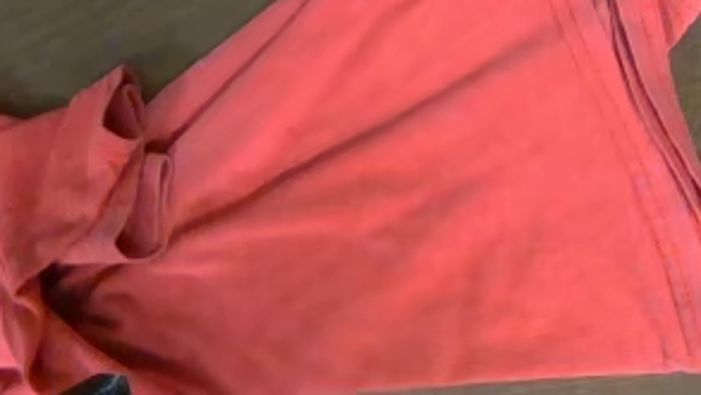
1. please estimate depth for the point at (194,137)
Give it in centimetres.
About 37 cm.
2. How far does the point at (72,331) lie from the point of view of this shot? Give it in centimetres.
About 41 cm.
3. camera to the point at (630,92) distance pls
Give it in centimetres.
About 28 cm.
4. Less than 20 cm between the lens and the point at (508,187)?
No.
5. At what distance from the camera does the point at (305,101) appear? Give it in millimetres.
About 345 mm.
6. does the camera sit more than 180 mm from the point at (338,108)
Yes.
